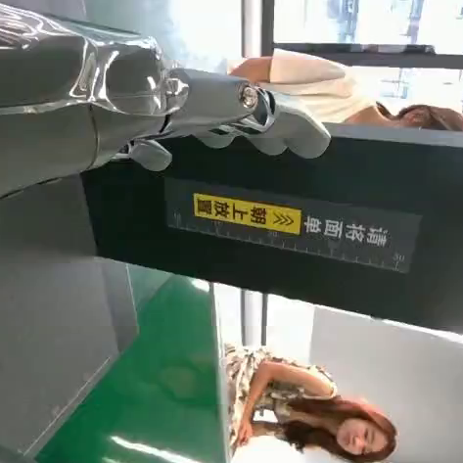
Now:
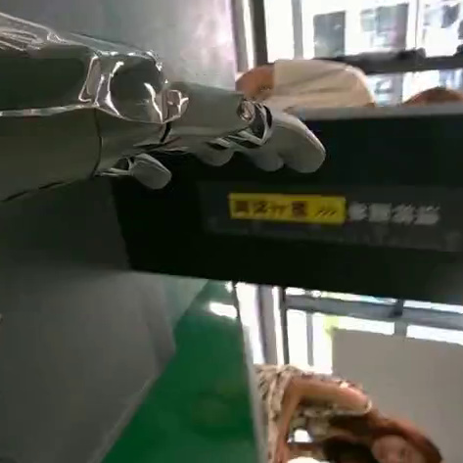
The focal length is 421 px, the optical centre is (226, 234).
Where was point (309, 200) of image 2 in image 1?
[269, 208]
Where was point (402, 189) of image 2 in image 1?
[354, 209]
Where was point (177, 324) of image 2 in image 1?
[144, 308]
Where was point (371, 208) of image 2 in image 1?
[325, 223]
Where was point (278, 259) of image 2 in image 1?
[237, 262]
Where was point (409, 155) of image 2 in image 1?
[363, 178]
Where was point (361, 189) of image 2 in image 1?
[319, 204]
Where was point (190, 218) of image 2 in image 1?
[156, 213]
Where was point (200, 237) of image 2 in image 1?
[164, 231]
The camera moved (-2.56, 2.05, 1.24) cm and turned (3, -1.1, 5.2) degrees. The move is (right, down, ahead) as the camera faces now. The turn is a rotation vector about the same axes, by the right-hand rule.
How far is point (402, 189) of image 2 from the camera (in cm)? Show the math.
In image 1: (354, 209)
Lens distortion: small
Corrected for the turn = (354, 209) rotated by (-3, 1.1, -5.2) degrees = (361, 219)
Disparity in x = 361 − 402 = -41 px
Pixels from centre = 361 − 226 = 135 px
Depth = (focal length × move right − pixels from centre × move ahead) / disparity = (421 × (-2.56) − 135 × 1.24) / (-41) = (-1077.76 − 167.4) / (-41) = -1245.16 / (-41) = 30.4 cm
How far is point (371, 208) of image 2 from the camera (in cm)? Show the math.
In image 1: (325, 223)
Lens distortion: small
Corrected for the turn = (325, 223) rotated by (-3, 1.1, -5.2) degrees = (333, 236)
Disparity in x = 333 − 371 = -38 px
Pixels from centre = 333 − 226 = 107 px
Depth = (focal length × move right − pixels from centre × move ahead) / disparity = (421 × (-2.56) − 107 × 1.24) / (-38) = (-1077.76 − 132.68) / (-38) = -1210.44 / (-38) = 31.9 cm
